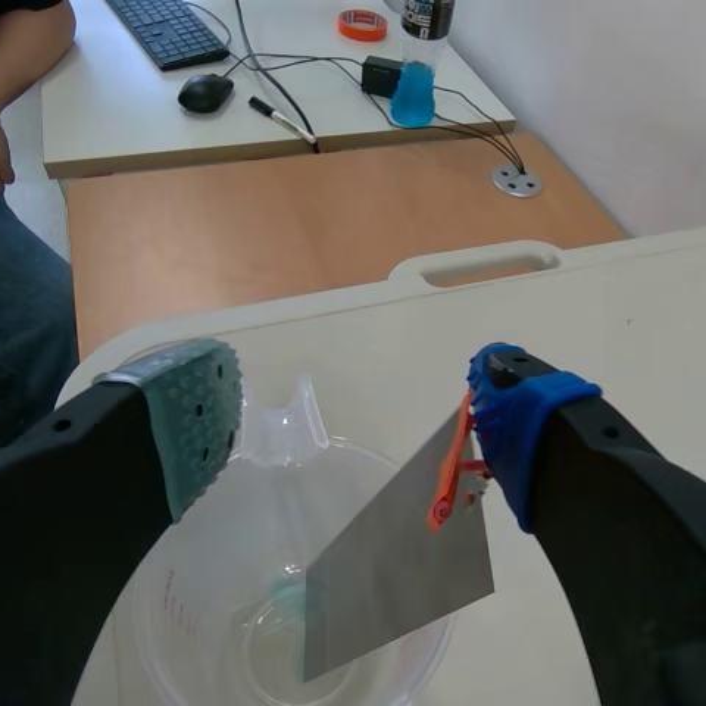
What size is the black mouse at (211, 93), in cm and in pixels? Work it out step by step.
True span ~ 6.9 cm
Opposite edges: (180, 93), (230, 93)
Span in pixels = 230 - 180 = 50 px
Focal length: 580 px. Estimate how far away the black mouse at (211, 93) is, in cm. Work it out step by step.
Depth = focal length * true span / span in pixels = 580 * 6.9 / 50 = 80.0 cm
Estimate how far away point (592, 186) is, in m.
0.848
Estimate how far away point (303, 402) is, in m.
0.308
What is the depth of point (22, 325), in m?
0.849
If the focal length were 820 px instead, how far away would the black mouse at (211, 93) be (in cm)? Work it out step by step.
Depth = focal length * true span / span in pixels = 820 * 6.9 / 50 = 113.2 cm
